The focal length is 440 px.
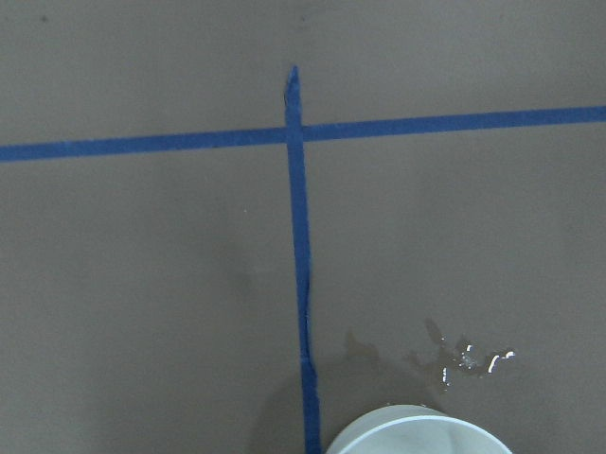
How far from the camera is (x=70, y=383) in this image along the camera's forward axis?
0.257m

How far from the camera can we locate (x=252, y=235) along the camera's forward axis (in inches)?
10.38

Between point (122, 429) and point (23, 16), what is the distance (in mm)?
251

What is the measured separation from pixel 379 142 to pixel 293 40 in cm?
8.1

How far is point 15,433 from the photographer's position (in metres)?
0.255

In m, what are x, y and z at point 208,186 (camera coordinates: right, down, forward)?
(-0.056, -0.026, 0.262)

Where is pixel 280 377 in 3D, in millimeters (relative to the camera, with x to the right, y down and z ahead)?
(-14, 89, 264)

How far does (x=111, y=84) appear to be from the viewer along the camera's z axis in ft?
0.853

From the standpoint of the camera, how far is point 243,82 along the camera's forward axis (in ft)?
0.865

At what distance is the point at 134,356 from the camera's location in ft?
0.851

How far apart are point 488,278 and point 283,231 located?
0.129m

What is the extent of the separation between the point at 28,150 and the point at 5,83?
4.2cm

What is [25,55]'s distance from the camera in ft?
0.847

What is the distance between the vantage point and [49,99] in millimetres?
258

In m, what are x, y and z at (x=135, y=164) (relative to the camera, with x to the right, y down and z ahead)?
(-0.099, -0.039, 0.260)

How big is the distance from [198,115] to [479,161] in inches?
6.80

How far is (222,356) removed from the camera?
0.262 metres

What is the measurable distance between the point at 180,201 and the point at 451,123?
17.0cm
